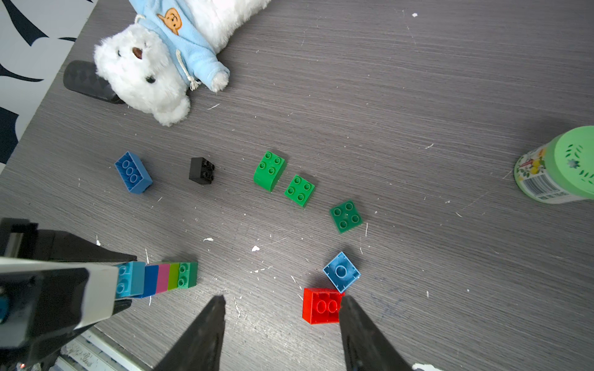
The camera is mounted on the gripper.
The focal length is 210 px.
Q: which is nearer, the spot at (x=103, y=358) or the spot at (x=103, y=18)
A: the spot at (x=103, y=358)
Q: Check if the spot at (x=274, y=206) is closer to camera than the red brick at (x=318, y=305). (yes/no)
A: no
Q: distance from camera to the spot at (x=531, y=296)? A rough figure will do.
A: approximately 0.22 metres
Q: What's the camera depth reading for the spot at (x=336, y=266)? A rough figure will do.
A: approximately 0.25 metres
